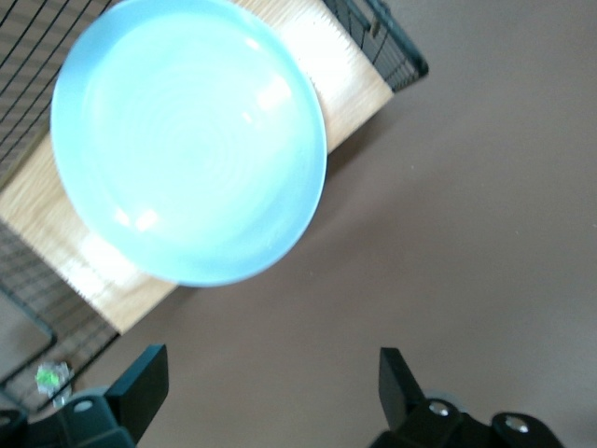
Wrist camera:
the plate located at (187, 140) distance from lens:
9.8 in
the spot at pixel (119, 344) camera distance:
20.2 in
range to the spot at pixel (65, 47):
15.8 in
depth at the spot at pixel (534, 49):
13.7 in
measured depth of the spot at pixel (535, 306):
16.6 in
distance to the spot at pixel (578, 272) minus distance to the spot at pixel (94, 46):
7.2 in
lens-to-spot at pixel (395, 207) distance:
16.1 in
